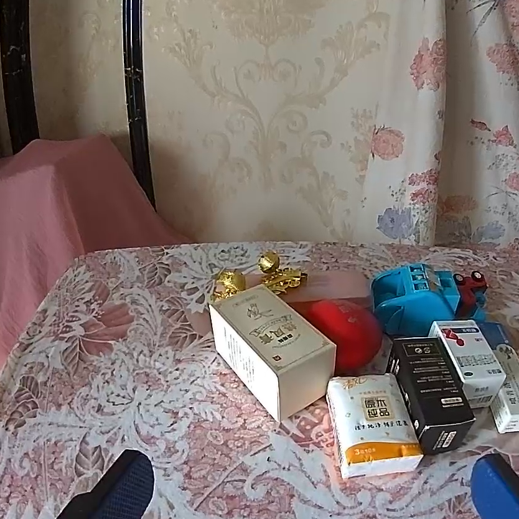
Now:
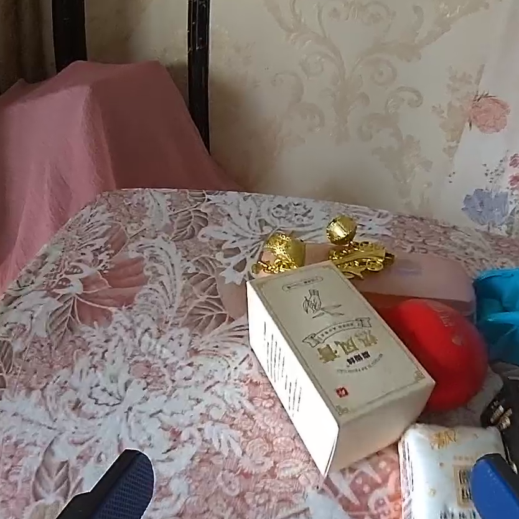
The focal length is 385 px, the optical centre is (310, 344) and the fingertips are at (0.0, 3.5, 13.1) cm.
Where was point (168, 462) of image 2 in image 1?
[173, 432]
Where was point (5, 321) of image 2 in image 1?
[24, 362]
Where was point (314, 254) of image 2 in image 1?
[252, 282]
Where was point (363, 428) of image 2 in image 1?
[296, 384]
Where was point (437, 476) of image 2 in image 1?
[350, 405]
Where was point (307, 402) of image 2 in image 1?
[257, 371]
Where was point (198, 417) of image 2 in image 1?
[188, 401]
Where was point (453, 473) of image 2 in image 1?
[360, 402]
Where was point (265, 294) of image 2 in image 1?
[222, 310]
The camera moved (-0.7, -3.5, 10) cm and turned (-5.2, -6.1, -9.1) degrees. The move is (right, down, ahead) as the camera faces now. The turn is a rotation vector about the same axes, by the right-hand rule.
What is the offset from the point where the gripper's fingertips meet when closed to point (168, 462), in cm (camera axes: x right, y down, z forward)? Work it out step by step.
Match in image 1: (173, 432)
Lens distortion: noticeable, but triangulation still works here
With the camera's turn undone = (173, 432) rotated by (5.2, 6.1, 9.1) degrees = (210, 375)
Parallax in y = 375 - 462 = -87 px
Pixels from centre = 375 - 344 = 31 px
Depth = (focal length · move down - pixels from centre · move ahead) / parallax = (385 · (-3.5) - 31 · 10) / (-87) = (-1347.5 - 310) / (-87) = -1657.5 / (-87) = 19.1 cm
Right of the camera ≈ -7.6 cm
Down from the camera ≈ 6.4 cm
Offset = (right, down, depth) - fingertips = (-7.6, 6.4, 19.1) - (0.0, 3.5, 13.1) = (-7.6, 2.9, 6.0) cm
If I closed now, would that point be between the fingertips? no
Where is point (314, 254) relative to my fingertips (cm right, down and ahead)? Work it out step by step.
Match in image 1: (252, 282)
Lens distortion: small
With the camera's turn undone = (252, 282) rotated by (5.2, 6.1, 9.1) degrees = (306, 241)
Parallax in y = 241 - 254 = -13 px
Pixels from centre = 241 - 344 = -103 px
Depth = (focal length · move down - pixels from centre · move ahead) / parallax = (385 · (-3.5) - (-103) · 10) / (-13) = (-1347.5 - (-1030)) / (-13) = -317.5 / (-13) = 24.4 cm
Right of the camera ≈ 0.3 cm
Down from the camera ≈ -5.9 cm
Offset = (right, down, depth) - fingertips = (0.3, -5.9, 24.4) - (0.0, 3.5, 13.1) = (0.3, -9.4, 11.3) cm
If I closed now, would that point be between the fingertips? no
